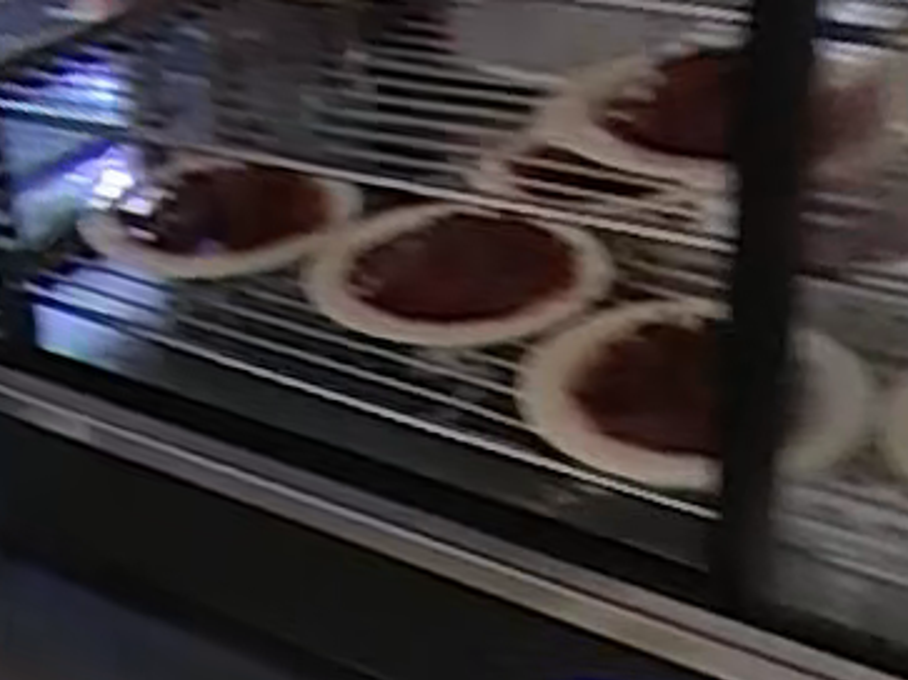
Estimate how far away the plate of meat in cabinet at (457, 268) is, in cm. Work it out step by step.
Edges: (307, 266), (607, 287)
True span: about 15.4 cm
Span in pixels = sqrt((607 - 307)^2 + (287 - 266)^2) = 301 px
Focal length: about 1550 px
Depth = focal length * true span / span in pixels = 1550 * 15.4 / 301 = 79.3 cm
